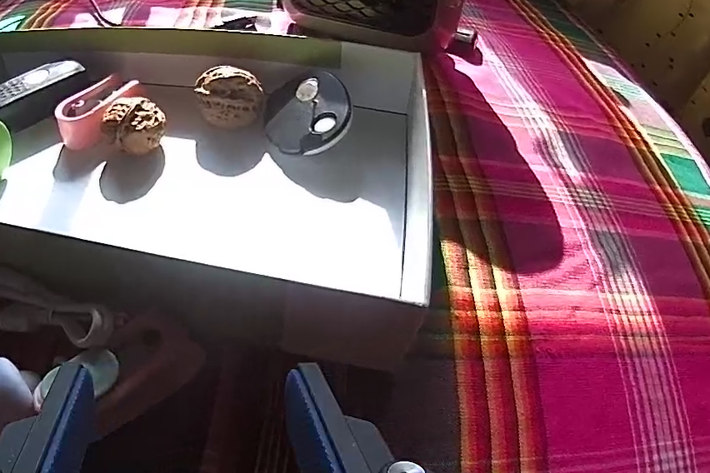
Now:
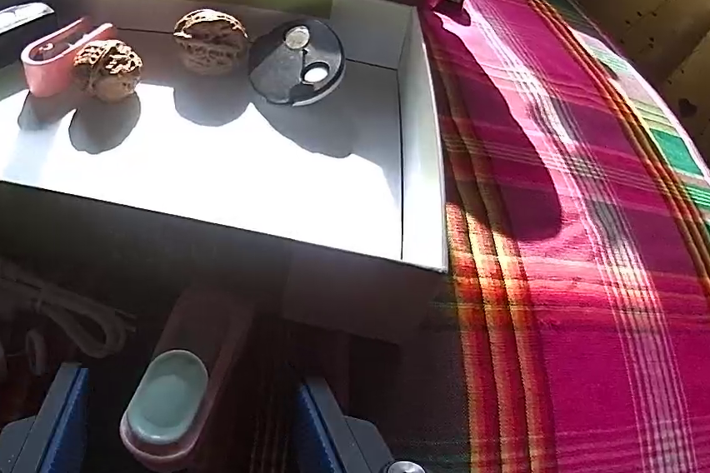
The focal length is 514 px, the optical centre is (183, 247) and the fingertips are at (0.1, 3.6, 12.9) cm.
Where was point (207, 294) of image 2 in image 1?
[217, 330]
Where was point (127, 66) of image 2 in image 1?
[151, 121]
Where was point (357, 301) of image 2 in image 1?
[349, 335]
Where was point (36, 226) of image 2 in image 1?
[67, 272]
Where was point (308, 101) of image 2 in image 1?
[318, 150]
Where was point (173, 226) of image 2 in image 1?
[187, 270]
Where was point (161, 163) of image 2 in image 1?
[184, 212]
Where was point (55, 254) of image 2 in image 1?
[85, 295]
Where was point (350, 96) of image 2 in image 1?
[358, 142]
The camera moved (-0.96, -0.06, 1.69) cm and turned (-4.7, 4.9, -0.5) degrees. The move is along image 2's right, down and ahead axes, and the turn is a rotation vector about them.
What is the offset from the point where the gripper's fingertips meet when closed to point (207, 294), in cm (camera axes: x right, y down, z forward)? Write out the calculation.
Match in image 1: (217, 330)
Lens distortion: small
With the camera's turn undone = (217, 330) rotated by (4.7, -4.9, 0.5) degrees = (172, 287)
Disparity in x = 172 - 207 = -35 px
Pixels from centre = 172 - 183 = -11 px
Depth = (focal length × move right - pixels from centre × move ahead) / disparity = (514 × (-0.96) - (-11) × 1.69) / (-35) = (-493.44 - (-18.59)) / (-35) = -474.85 / (-35) = 13.6 cm
Right of the camera = (x - centre x) × depth / focal length = (207 - 183) × 13.6 / 514 = 0.6 cm
Down from the camera = (y - centre y) × depth / focal length = (294 - 247) × 13.6 / 514 = 1.2 cm
From the fingertips = (right, down, depth) - fingertips = (0.6, 1.2, 13.6) - (0.1, 3.6, 12.9) = (0.5, -2.4, 0.7) cm
Between the fingers? no
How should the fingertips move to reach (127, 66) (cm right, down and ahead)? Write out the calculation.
Match in image 1: (151, 121)
Lens distortion: small
With the camera's turn undone = (151, 121) rotated by (4.7, -4.9, 0.5) degrees = (107, 73)
Disparity in x = 107 - 127 = -20 px
Pixels from centre = 107 - 183 = -76 px
Depth = (focal length × move right - pixels from centre × move ahead) / disparity = (514 × (-0.96) - (-76) × 1.69) / (-20) = (-493.44 - (-128.44)) / (-20) = -365 / (-20) = 18.2 cm
Right of the camera ≈ -2.1 cm
Down from the camera ≈ -6.7 cm
From the fingertips = (right, down, depth) - fingertips = (-2.1, -6.7, 18.2) - (0.1, 3.6, 12.9) = (-2.2, -10.3, 5.3) cm
Between the fingers? no
